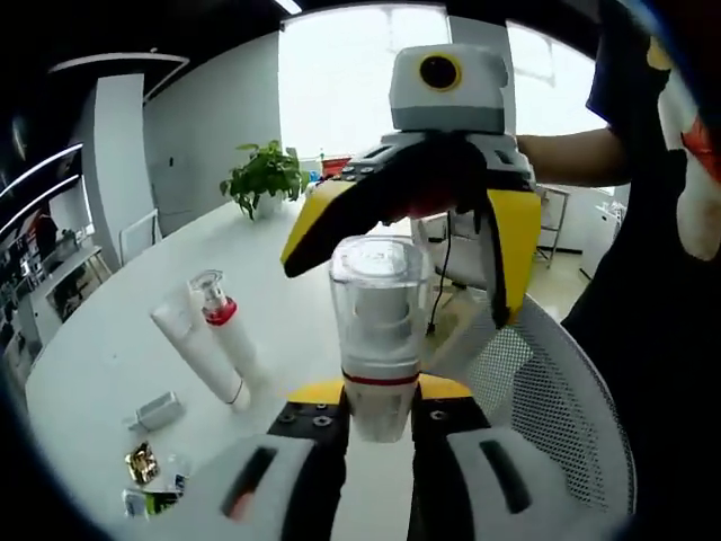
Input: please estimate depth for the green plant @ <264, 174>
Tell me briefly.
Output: It's about 0.828 metres away.
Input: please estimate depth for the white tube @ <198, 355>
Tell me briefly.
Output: It's about 0.187 metres away.
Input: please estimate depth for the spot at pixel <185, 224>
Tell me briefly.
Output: It's about 2.674 metres away.
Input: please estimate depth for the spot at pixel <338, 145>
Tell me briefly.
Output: It's about 2.189 metres away.
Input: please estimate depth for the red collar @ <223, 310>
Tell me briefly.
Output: It's about 0.227 metres away.
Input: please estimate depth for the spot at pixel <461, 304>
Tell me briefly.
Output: It's about 1.418 metres away.
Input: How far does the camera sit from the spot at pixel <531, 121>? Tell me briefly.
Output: Approximately 1.674 metres.
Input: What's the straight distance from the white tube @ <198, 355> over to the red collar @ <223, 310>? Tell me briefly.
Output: ~0.059 metres
